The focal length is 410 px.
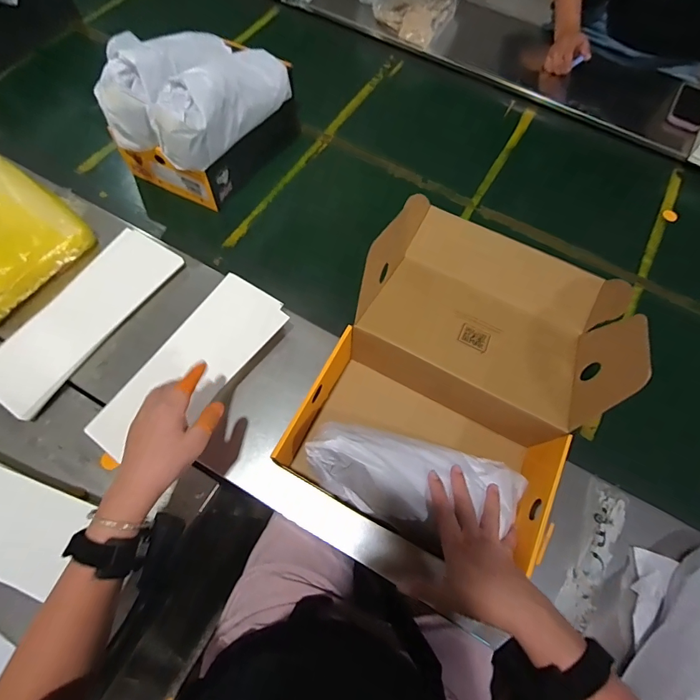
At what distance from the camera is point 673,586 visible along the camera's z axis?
1.757 feet

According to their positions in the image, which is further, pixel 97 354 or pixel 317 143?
pixel 317 143

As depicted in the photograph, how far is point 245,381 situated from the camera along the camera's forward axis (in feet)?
2.08

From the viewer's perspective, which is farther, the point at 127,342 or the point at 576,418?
the point at 127,342

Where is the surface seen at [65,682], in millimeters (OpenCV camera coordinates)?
(-245, 286, 352)

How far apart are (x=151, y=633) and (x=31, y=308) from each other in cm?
91.6

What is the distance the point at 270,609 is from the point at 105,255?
24.57 inches

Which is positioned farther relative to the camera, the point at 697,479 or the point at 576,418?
the point at 697,479

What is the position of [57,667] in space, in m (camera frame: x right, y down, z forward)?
(-0.250, 0.270, 0.349)

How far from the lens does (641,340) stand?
51.8 cm

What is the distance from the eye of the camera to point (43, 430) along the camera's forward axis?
606mm

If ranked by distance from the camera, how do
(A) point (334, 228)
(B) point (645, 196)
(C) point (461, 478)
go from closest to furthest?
(C) point (461, 478)
(A) point (334, 228)
(B) point (645, 196)

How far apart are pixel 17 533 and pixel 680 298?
114.8 cm

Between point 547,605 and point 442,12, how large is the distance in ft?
4.22

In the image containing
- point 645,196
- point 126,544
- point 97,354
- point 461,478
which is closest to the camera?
point 126,544

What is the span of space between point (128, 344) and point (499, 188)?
1.16m

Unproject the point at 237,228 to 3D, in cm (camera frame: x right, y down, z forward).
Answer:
(-21.5, -23.1, 77.9)

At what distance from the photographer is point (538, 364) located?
22.54 inches

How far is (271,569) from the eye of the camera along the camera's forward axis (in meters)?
0.62

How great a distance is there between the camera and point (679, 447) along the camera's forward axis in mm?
798

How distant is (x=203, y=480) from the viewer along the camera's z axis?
1.935 feet

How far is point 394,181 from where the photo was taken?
2.806ft

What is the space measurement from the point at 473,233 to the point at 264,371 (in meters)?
0.42
